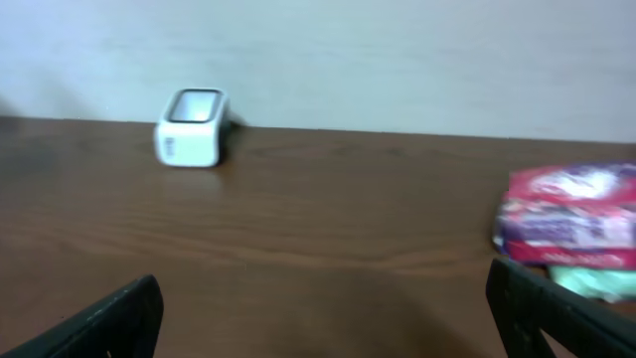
| lateral correction for the white barcode scanner | left |
| forward distance from fingertips along the gripper's axis to the white barcode scanner (cm) | 37 |
